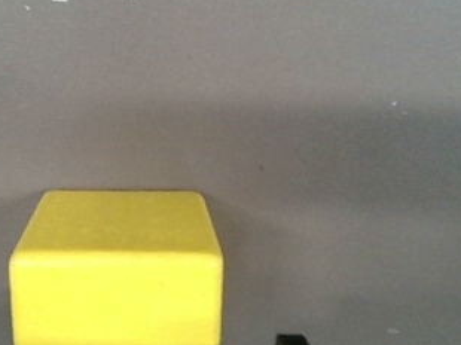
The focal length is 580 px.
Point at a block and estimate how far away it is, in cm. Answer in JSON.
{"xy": [116, 308], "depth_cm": 13.3}
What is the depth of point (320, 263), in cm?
18.2
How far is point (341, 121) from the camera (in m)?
0.17
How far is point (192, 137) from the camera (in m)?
0.17
